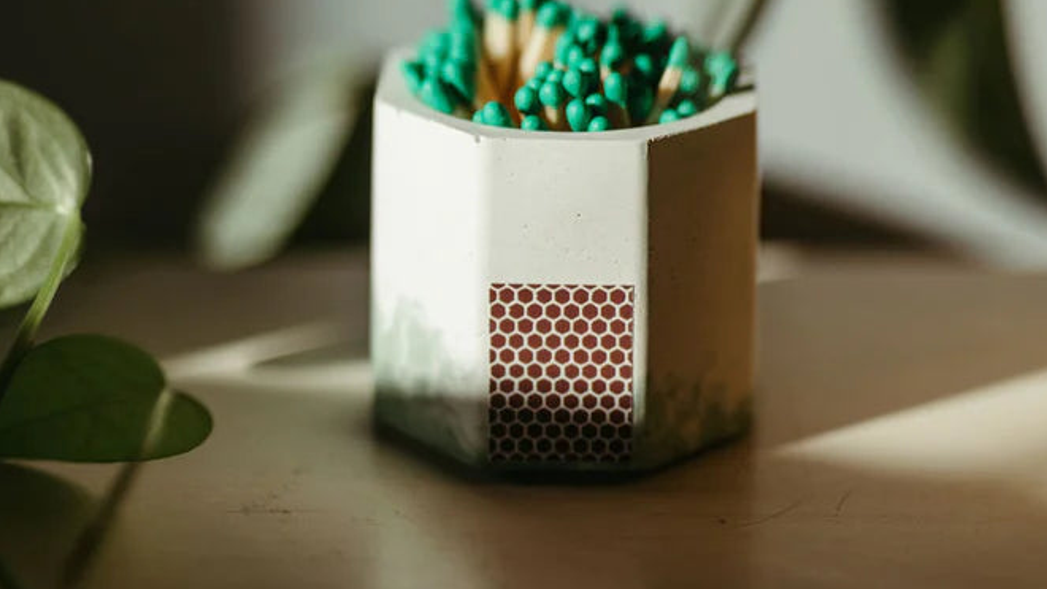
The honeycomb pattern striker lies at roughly 55.1 centimeters from the camera.
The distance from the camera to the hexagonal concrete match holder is 54.8 centimeters.
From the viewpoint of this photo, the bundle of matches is 56.3 centimeters away.
